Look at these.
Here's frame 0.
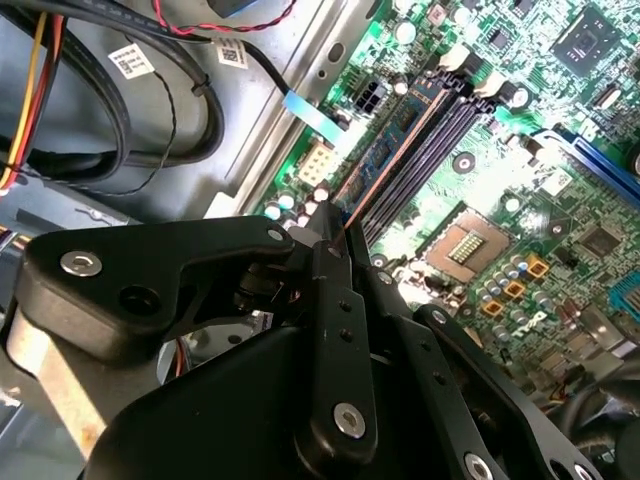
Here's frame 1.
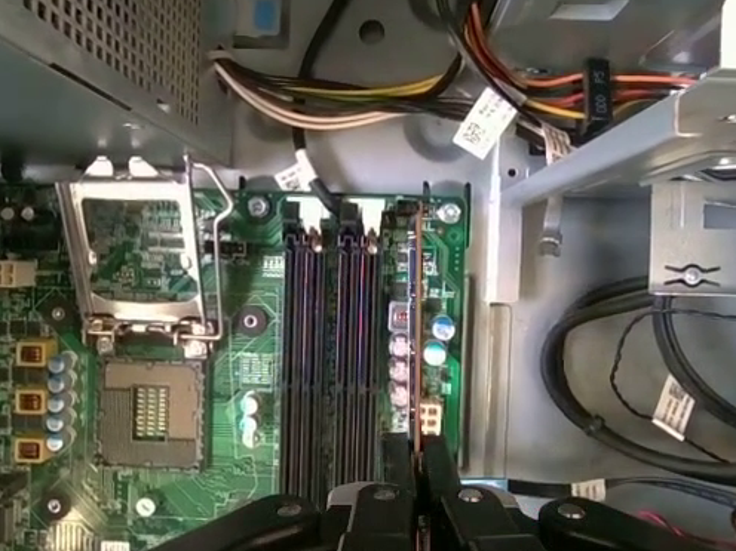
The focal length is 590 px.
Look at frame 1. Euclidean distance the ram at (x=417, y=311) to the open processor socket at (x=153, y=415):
0.108 m
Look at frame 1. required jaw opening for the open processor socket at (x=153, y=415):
0.039 m
